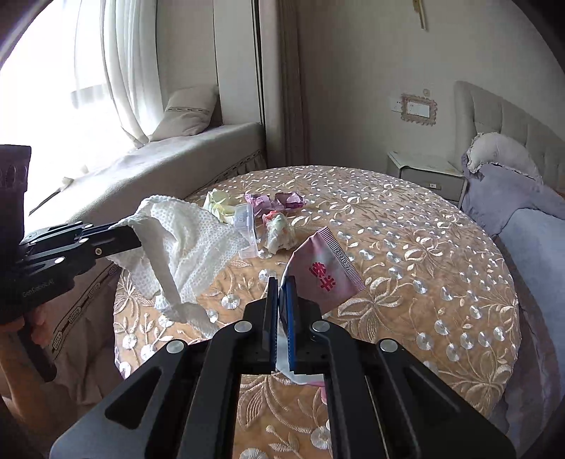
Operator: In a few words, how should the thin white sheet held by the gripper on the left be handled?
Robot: Gently, without tearing it
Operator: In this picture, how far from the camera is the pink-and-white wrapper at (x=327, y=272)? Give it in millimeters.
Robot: 124 mm
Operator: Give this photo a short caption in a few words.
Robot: Two black grippers in a bedroom
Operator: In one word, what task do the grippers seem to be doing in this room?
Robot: Tidying
